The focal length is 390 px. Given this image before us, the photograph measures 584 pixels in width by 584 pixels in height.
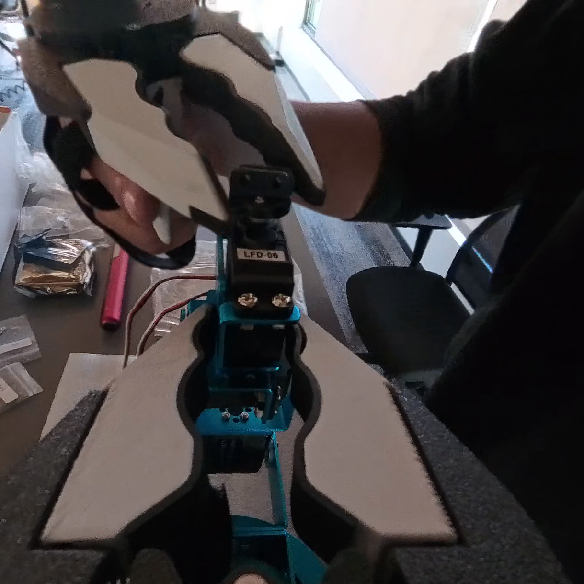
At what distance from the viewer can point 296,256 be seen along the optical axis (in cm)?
51.3

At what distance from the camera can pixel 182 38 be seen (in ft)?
0.597

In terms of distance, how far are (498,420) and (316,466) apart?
24.5 centimetres

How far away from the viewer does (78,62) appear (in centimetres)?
15.7

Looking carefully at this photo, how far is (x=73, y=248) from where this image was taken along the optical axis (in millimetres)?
411

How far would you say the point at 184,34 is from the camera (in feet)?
0.602

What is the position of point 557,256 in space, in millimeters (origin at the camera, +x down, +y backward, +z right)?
(-16, -231, 143)

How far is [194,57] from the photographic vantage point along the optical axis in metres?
0.167

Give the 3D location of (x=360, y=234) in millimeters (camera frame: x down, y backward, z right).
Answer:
(-333, -2614, 424)

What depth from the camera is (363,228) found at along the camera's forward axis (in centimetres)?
269.2

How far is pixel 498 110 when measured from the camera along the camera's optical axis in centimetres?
30.7

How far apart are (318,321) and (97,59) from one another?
320 mm

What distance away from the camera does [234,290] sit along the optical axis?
0.377 feet

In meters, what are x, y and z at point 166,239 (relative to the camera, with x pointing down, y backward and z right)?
(-0.022, -0.171, -0.056)
